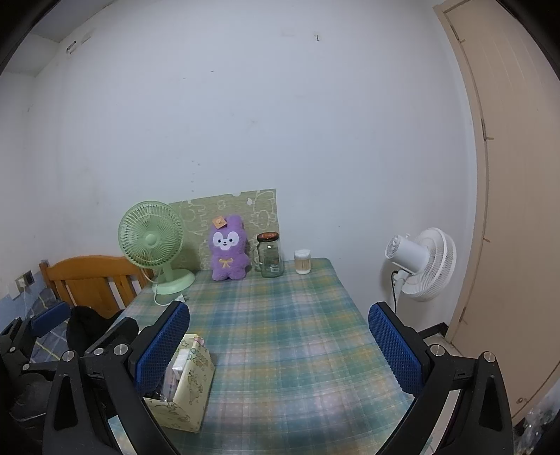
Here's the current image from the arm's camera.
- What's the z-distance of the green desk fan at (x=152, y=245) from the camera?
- approx. 563 mm
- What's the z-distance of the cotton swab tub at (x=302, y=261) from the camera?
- approx. 706 mm
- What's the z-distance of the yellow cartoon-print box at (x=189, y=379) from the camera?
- approx. 235 mm
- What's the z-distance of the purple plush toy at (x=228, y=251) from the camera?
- approx. 705 mm
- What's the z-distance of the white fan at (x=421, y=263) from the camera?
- approx. 653 mm
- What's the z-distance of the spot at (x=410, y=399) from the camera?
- approx. 220 mm
